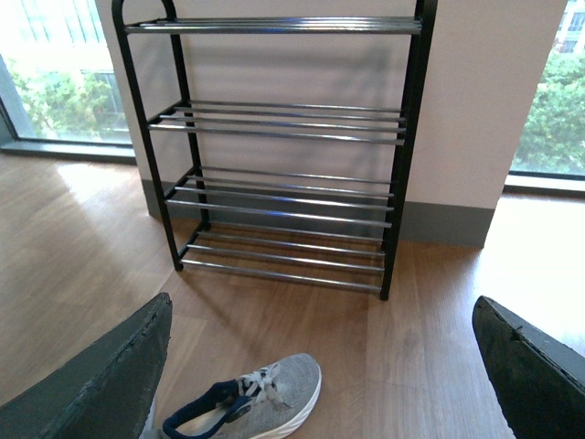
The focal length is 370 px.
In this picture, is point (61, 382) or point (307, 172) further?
point (307, 172)

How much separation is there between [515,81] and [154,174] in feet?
2.42

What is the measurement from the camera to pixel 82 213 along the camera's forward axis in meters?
1.13

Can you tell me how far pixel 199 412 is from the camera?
1.699ft

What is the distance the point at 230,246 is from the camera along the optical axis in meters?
0.95

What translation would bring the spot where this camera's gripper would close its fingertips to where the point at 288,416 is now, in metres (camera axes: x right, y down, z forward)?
(-0.014, 0.248, 0.408)

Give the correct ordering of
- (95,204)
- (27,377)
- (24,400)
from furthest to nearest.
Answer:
(95,204), (27,377), (24,400)

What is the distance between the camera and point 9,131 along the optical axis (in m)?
1.62

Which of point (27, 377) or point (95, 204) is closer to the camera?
point (27, 377)

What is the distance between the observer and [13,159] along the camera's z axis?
1.50 meters

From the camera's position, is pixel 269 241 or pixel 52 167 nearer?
pixel 269 241

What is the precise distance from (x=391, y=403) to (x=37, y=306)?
0.76 m

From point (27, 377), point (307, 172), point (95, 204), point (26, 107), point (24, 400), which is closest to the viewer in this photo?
point (24, 400)

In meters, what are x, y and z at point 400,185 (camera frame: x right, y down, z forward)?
(0.187, -0.067, 0.630)

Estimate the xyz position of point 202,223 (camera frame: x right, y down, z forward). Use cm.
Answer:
(-25.1, -0.1, 101.6)

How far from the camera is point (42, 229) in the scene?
1068 millimetres

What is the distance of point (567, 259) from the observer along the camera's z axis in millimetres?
872

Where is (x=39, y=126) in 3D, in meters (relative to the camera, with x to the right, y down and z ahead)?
(-1.159, -0.446, 1.652)

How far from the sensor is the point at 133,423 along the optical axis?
3.19 inches

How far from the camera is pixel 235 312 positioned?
763 millimetres

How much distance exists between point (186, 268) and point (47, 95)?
1227 mm

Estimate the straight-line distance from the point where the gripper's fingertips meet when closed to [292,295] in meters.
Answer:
0.71

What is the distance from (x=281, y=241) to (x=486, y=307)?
0.88m

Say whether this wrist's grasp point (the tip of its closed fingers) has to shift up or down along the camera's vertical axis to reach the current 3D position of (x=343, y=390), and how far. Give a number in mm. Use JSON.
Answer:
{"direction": "down", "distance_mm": 261}

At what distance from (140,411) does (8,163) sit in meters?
1.81

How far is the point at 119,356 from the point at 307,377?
1.713 ft

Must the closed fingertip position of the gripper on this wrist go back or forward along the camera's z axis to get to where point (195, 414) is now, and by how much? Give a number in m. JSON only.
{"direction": "forward", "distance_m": 0.416}
